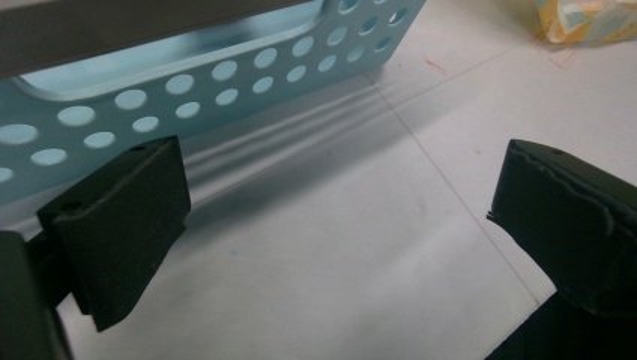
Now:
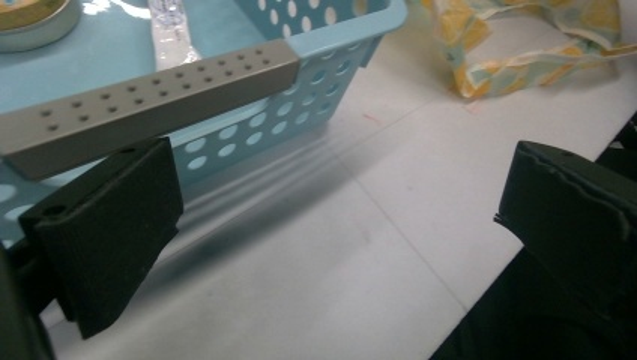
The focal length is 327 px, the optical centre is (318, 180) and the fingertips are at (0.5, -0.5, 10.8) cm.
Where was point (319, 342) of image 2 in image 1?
[356, 322]
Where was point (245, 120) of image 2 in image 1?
[287, 44]
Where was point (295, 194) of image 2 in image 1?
[340, 146]
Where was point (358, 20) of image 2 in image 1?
out of view
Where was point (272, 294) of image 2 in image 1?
[306, 261]
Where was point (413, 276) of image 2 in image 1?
[475, 255]
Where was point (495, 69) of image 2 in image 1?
[596, 12]
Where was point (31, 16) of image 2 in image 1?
out of view
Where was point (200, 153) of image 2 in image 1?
[230, 84]
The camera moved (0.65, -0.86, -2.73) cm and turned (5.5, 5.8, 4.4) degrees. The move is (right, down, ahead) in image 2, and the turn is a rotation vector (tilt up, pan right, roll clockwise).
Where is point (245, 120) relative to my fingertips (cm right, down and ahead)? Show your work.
Same point in image 1: (287, 44)
Lens distortion: small
With the camera's turn undone = (287, 44) rotated by (-5.5, -5.8, -4.4) degrees = (246, 82)
Parallax in y = 82 - 120 = -38 px
Pixels from centre = 82 - 180 = -98 px
Depth = (focal length * move down - pixels from centre * move ahead) / parallax = (327 * (-0.86) - (-98) * (-2.73)) / (-38) = (-281.22 - 267.54) / (-38) = -548.76 / (-38) = 14.4 cm
Right of the camera = (x - centre x) * depth / focal length = (245 - 318) * 14.4 / 327 = -3.2 cm
Down from the camera = (y - centre y) * depth / focal length = (120 - 180) * 14.4 / 327 = -2.6 cm
Offset = (right, down, depth) - fingertips = (-3.2, -2.6, 14.4) - (0.5, -0.5, 10.8) = (-3.7, -2.1, 3.6) cm
Between the fingers? no
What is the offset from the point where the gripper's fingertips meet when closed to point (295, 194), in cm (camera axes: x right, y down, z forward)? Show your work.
Same point in image 1: (340, 146)
Lens distortion: small
With the camera's turn undone = (340, 146) rotated by (-5.5, -5.8, -4.4) degrees = (305, 177)
Parallax in y = 177 - 194 = -17 px
Pixels from centre = 177 - 180 = -3 px
Depth = (focal length * move down - pixels from centre * move ahead) / parallax = (327 * (-0.86) - (-3) * (-2.73)) / (-17) = (-281.22 - 8.19) / (-17) = -289.41 / (-17) = 17.0 cm
Right of the camera = (x - centre x) * depth / focal length = (295 - 318) * 17.0 / 327 = -1.2 cm
Down from the camera = (y - centre y) * depth / focal length = (194 - 180) * 17.0 / 327 = 0.7 cm
Offset = (right, down, depth) - fingertips = (-1.2, 0.7, 17.0) - (0.5, -0.5, 10.8) = (-1.7, 1.2, 6.2) cm
Between the fingers? no
